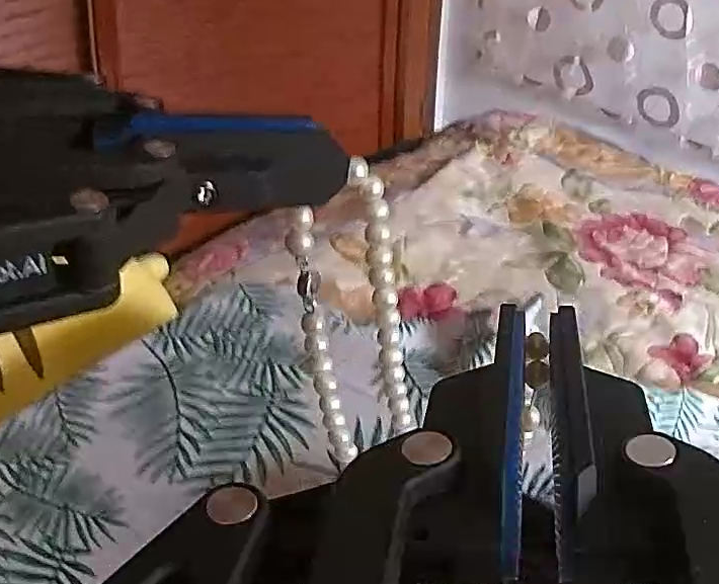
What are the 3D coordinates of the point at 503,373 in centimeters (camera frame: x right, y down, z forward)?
(2.3, 1.4, 9.9)

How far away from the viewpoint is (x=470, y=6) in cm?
215.4

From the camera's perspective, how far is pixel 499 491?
79 millimetres

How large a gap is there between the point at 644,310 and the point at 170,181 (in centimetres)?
95.1

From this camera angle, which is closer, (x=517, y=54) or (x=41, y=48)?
(x=41, y=48)

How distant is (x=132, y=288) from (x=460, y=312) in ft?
1.590

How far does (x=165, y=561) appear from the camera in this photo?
0.228 feet

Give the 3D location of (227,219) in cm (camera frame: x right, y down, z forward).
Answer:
(-25.9, -13.1, 119.1)

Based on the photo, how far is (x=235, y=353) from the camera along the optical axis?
0.506 metres

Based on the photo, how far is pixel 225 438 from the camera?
43.5 centimetres

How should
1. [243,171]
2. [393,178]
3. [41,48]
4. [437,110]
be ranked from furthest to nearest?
[437,110], [393,178], [41,48], [243,171]

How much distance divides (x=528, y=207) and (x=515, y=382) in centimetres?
115.8

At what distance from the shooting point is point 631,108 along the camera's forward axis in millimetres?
1926

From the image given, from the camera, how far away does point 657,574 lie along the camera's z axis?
67 millimetres

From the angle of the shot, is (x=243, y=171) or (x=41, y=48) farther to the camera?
(x=41, y=48)

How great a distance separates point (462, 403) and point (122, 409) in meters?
0.422

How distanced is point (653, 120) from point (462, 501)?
2146 millimetres

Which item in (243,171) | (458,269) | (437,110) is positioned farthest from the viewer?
(437,110)

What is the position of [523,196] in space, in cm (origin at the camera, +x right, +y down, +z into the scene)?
(33.1, -19.2, 122.4)

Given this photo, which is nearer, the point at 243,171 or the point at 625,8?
the point at 243,171

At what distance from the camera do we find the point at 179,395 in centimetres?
46.9

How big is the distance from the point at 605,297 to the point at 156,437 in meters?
0.771

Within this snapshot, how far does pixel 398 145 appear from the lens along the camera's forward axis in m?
1.479
